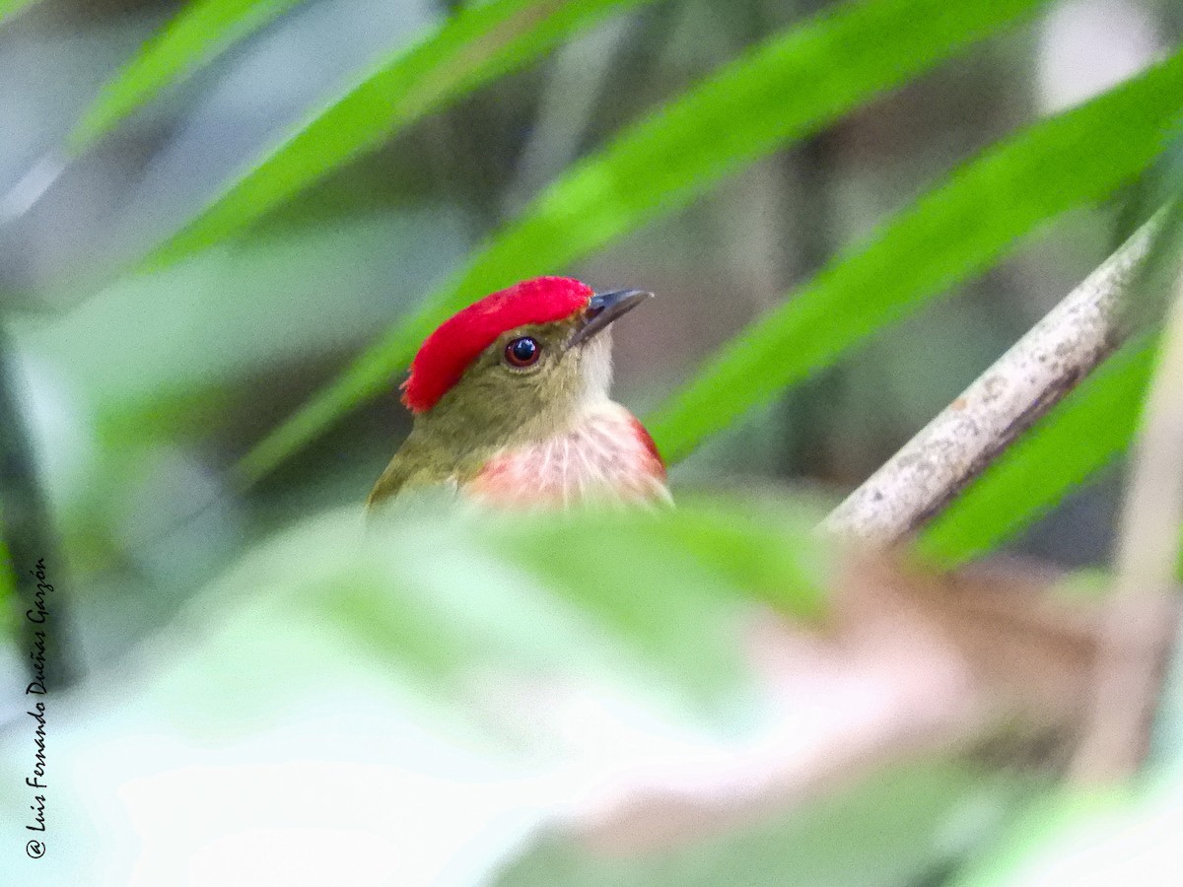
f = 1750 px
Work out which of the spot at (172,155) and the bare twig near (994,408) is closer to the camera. bare twig near (994,408)
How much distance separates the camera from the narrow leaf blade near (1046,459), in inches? 8.7
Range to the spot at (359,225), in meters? 0.290
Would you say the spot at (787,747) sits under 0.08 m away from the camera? no
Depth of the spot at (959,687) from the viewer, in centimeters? 12.6
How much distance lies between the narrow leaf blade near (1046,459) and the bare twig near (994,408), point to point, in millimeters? 11
